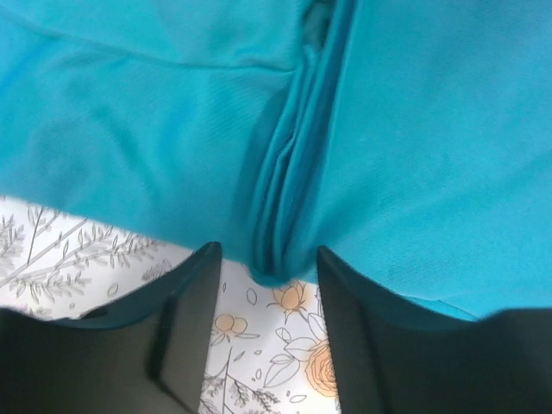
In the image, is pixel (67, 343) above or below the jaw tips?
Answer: Below
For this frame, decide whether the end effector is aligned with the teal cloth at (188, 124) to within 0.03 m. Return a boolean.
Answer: False
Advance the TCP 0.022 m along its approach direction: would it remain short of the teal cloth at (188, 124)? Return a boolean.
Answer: True
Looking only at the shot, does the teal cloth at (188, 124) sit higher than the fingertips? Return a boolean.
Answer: True
